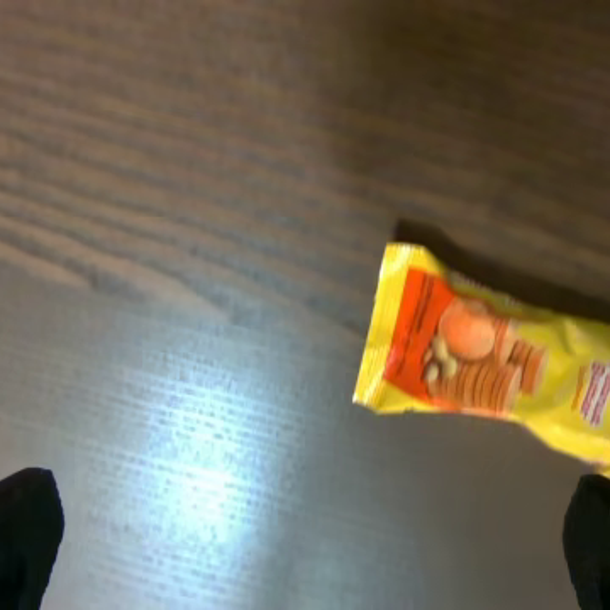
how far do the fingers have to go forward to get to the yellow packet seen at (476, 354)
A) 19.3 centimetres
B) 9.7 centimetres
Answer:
B) 9.7 centimetres
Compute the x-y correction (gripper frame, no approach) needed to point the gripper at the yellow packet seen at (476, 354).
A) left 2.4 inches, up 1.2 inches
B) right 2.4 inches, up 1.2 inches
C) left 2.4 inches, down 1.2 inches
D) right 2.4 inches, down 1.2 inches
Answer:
D) right 2.4 inches, down 1.2 inches
